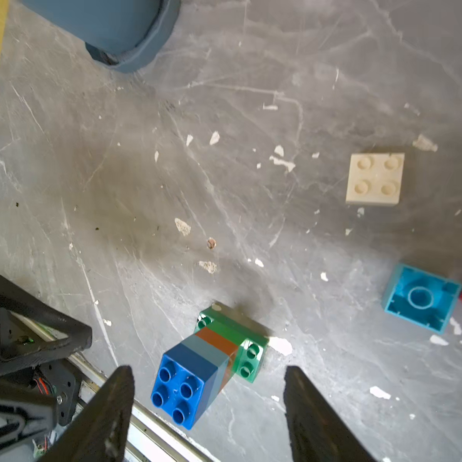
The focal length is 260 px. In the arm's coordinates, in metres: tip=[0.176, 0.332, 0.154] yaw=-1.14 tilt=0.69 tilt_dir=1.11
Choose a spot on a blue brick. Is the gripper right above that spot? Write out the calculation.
Blue brick: at (422, 295)
Spot straight below the gripper: (283, 304)
Offset right in the image ≈ 0.091 m
Offset up in the image ≈ 0.016 m
Image right, in the arm's axes = (cos(yaw), sin(yaw)) = (cos(-1.14), sin(-1.14)) = (0.418, -0.909)
Image up, in the arm's axes = (-sin(yaw), cos(yaw)) = (0.909, 0.418)
Move = offset right * image right + offset up * image up = 0.091 * (0.418, -0.909) + 0.016 * (0.909, 0.418) = (0.053, -0.076) m
Target = tip + move = (0.176, 0.332) + (0.053, -0.076) = (0.229, 0.256) m
Length of the move = sqrt(0.053^2 + (-0.076)^2) = 0.093 m
Lined up (within 0.02 m)? 0.093 >= 0.02, so no
